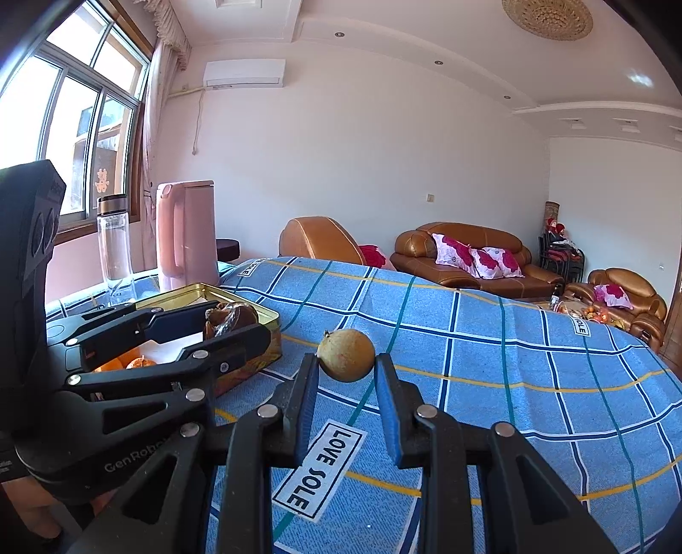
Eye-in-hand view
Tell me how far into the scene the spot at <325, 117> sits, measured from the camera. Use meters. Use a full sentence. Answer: The distance from the camera to the spot at <325, 117> comes out to 2.18 meters.
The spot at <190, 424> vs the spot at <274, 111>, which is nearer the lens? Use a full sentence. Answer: In the comparison between the spot at <190, 424> and the spot at <274, 111>, the closer to the camera is the spot at <190, 424>.
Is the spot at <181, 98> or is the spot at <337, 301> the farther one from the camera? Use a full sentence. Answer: Looking at the spot at <181, 98> and the spot at <337, 301>, the one further back is the spot at <181, 98>.
